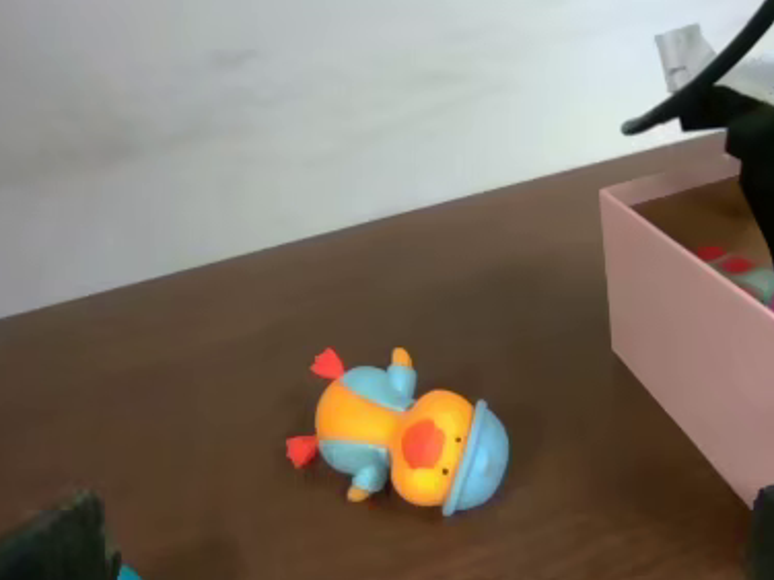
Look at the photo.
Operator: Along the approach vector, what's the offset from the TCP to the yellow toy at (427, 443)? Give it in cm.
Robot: 16.1 centimeters
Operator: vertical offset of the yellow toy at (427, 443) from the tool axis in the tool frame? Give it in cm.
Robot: 11.6 centimeters down
